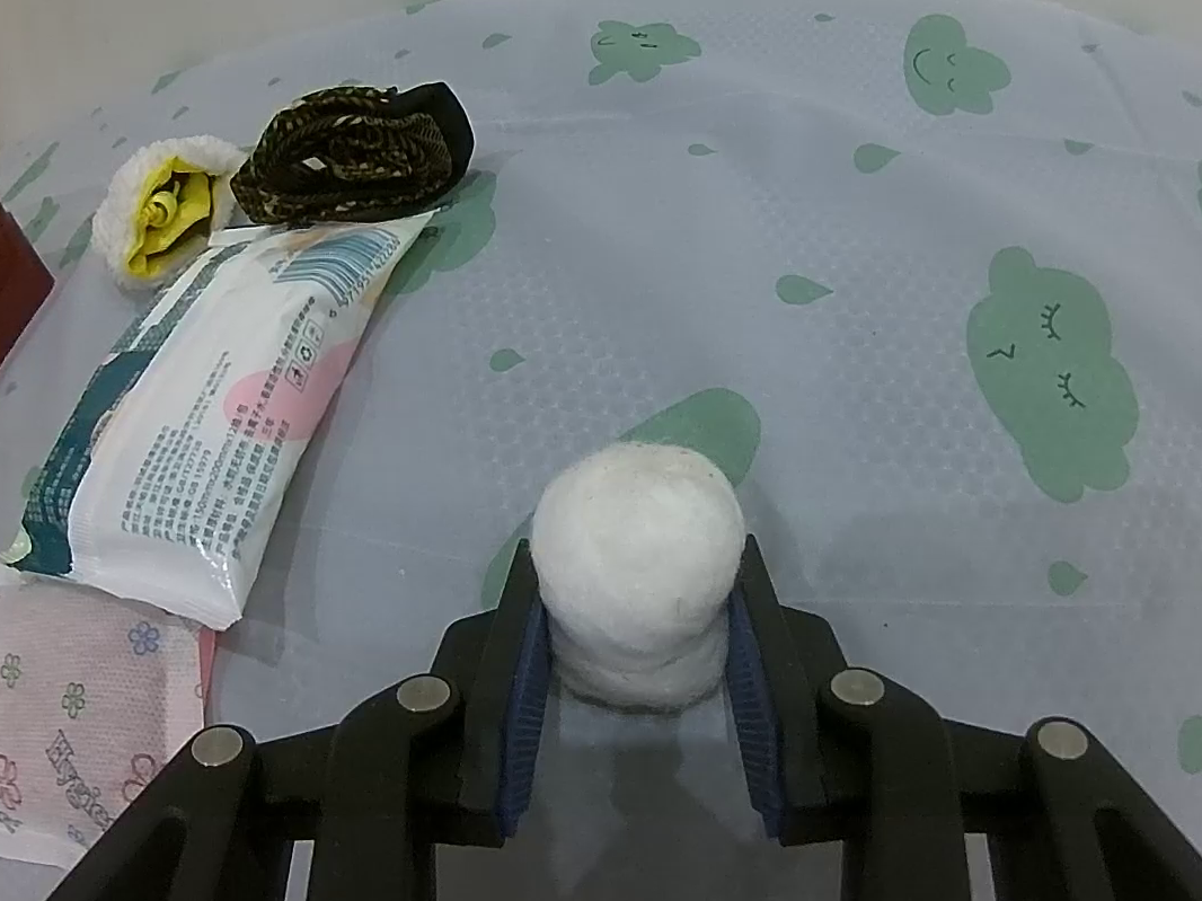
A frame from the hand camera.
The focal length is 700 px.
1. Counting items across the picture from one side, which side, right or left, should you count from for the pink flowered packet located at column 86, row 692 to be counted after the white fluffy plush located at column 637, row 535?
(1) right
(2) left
(1)
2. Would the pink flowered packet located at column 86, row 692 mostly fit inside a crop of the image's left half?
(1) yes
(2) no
(1)
